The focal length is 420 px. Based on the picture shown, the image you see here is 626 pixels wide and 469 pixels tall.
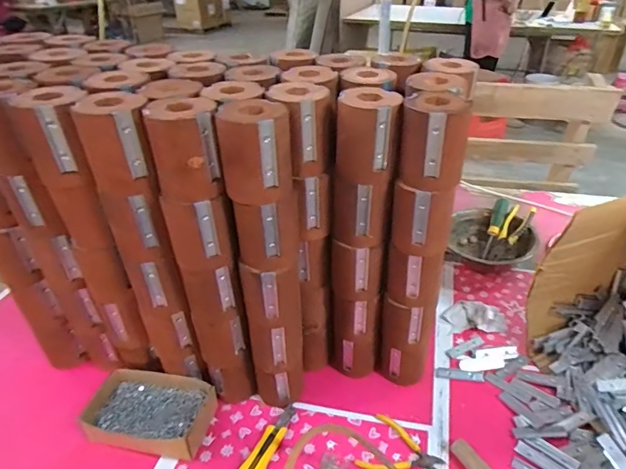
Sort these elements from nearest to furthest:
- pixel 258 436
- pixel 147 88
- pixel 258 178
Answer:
pixel 258 178 → pixel 147 88 → pixel 258 436

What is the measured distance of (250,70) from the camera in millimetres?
610

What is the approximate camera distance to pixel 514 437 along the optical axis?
2.084ft

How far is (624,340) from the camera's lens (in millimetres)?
690

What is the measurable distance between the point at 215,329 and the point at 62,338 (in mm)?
316

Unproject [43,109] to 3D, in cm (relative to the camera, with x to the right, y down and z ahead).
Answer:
(-29.9, -14.0, 49.7)

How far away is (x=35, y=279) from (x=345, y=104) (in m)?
0.57

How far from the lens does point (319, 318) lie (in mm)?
702

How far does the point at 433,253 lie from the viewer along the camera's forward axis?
0.56 meters

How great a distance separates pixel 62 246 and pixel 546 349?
80.6cm

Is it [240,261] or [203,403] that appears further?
[203,403]

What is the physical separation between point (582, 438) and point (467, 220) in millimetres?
556

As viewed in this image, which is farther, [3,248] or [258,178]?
[3,248]

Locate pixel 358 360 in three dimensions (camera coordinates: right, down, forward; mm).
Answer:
(79, 219, 730)

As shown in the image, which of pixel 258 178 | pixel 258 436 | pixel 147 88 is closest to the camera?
pixel 258 178

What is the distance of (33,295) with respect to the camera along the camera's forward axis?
720mm

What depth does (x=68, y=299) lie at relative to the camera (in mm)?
717

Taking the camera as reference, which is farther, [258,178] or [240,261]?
[240,261]

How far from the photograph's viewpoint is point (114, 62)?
2.110 ft

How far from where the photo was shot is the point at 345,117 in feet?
1.60

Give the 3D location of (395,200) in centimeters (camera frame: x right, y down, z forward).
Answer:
(10.9, -4.4, 55.1)

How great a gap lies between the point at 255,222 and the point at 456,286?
56.4 centimetres

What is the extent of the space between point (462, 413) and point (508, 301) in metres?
0.29
